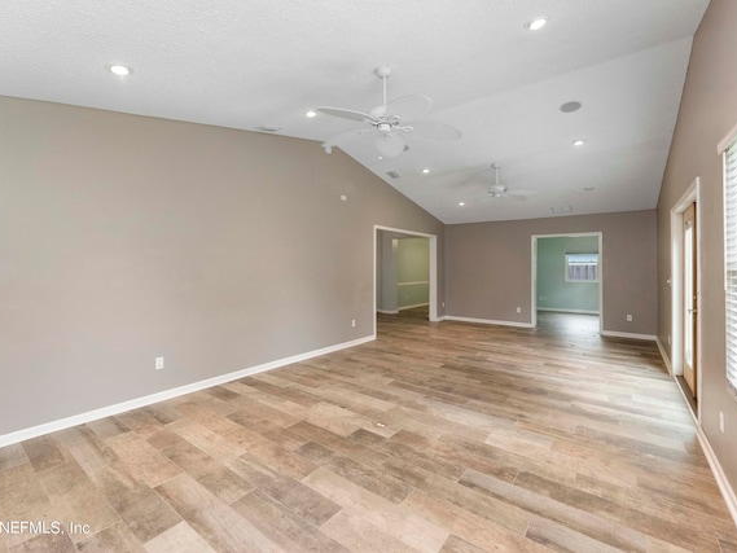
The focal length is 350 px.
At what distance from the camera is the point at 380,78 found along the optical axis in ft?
10.3

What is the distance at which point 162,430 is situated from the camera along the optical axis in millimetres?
2953

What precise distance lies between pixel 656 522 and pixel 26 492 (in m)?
3.69

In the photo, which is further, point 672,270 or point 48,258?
point 672,270

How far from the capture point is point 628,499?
2.10 metres

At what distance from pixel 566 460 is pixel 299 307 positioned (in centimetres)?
362

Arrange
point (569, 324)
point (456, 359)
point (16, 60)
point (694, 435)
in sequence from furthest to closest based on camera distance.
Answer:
point (569, 324) > point (456, 359) > point (694, 435) > point (16, 60)

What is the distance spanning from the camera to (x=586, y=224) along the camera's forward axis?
24.3 ft

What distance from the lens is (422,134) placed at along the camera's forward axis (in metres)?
3.06

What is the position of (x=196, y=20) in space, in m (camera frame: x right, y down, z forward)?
(-1.06, -1.57, 2.12)

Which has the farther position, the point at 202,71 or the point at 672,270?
the point at 672,270

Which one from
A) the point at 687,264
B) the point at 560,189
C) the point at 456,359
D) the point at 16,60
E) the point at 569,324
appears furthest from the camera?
the point at 569,324

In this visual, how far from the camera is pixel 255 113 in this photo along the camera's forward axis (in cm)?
372

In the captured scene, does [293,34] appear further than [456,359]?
No

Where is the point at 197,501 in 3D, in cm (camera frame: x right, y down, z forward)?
(-102, 134, 207)

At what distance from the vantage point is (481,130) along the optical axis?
458 cm

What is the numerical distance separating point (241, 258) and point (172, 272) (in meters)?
0.83

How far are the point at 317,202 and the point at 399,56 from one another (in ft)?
9.14

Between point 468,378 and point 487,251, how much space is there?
4.86 m

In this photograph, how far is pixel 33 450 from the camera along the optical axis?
8.71ft

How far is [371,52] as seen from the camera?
2708mm

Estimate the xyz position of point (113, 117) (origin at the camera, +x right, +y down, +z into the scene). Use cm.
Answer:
(-242, -151, 327)

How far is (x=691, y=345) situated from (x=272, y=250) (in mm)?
5076
